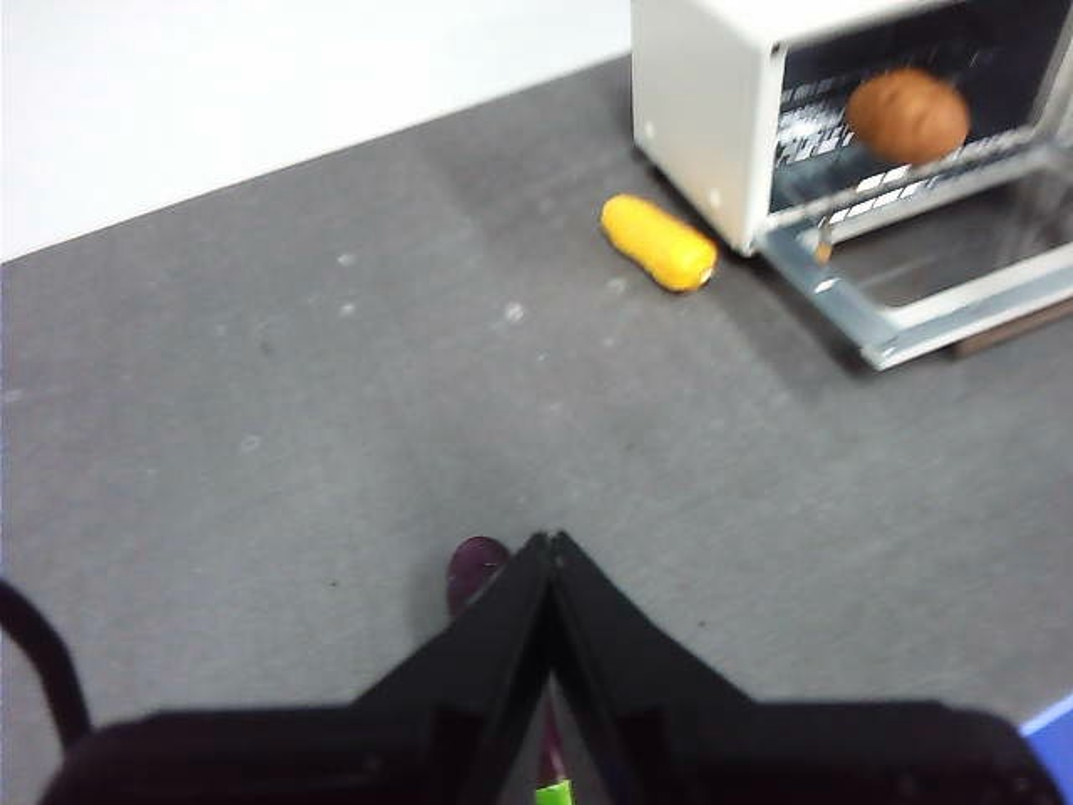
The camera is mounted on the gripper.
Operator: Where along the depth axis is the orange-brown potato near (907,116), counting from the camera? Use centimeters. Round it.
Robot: 53 centimeters
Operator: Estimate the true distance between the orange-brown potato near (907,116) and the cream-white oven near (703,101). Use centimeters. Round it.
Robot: 14 centimeters
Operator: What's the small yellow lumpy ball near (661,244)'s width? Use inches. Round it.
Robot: 2 inches
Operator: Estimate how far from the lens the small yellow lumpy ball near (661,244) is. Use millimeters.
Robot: 613 millimeters
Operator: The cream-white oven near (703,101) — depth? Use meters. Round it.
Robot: 0.58 meters
